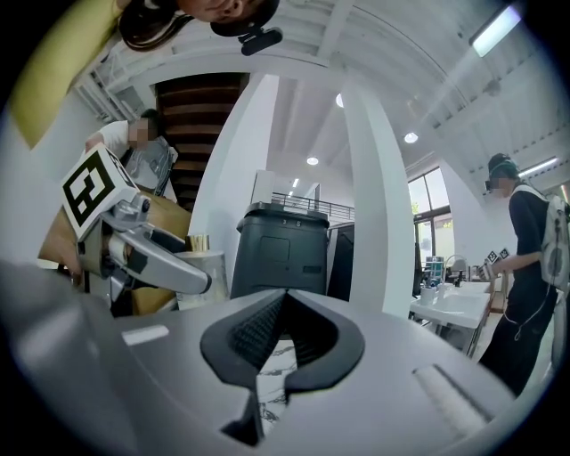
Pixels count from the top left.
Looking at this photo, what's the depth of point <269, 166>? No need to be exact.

Maybe 558 cm.

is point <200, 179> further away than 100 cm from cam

Yes.

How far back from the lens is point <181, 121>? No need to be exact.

124 cm or so.

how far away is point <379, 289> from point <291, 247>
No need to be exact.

My estimate is 46 cm.

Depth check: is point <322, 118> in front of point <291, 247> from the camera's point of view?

No.

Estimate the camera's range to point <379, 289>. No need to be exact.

47 cm.

